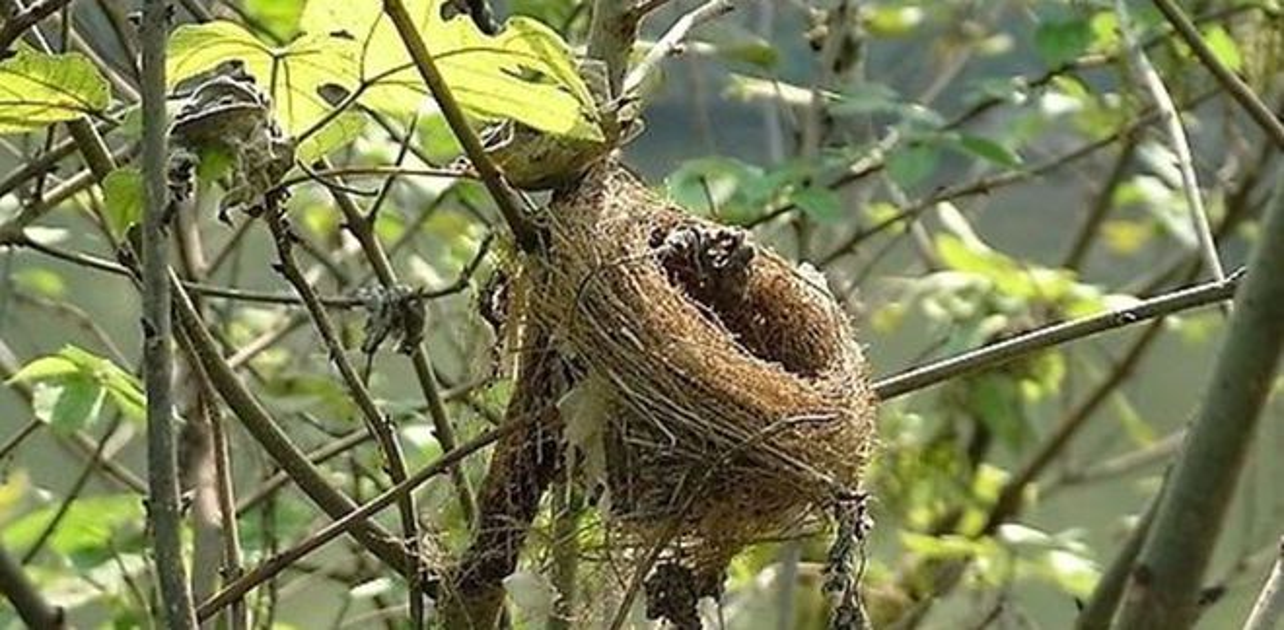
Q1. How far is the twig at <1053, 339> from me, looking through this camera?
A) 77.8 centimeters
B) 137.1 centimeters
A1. A)

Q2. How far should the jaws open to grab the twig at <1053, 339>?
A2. 0.4 centimeters

